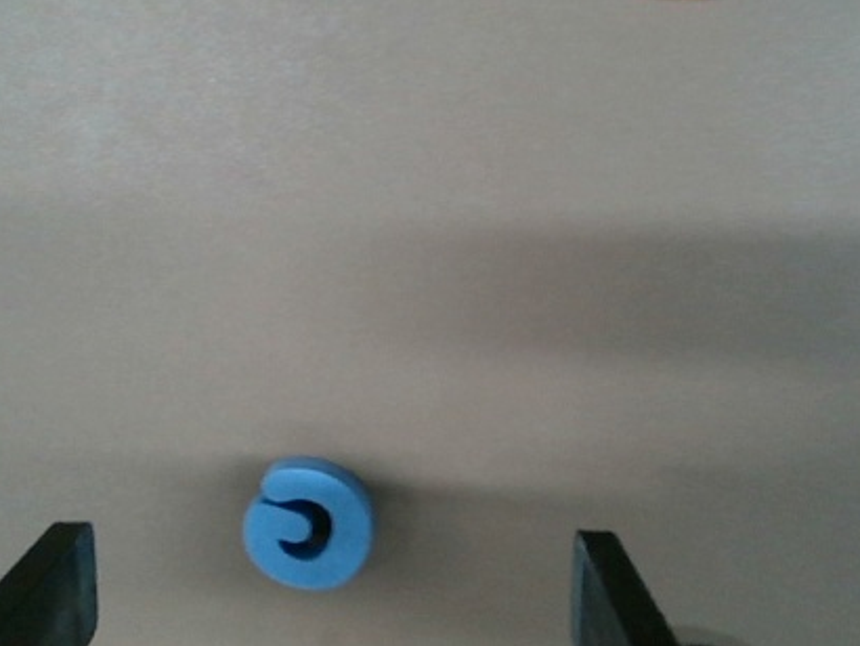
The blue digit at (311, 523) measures 3.1 centimeters across.
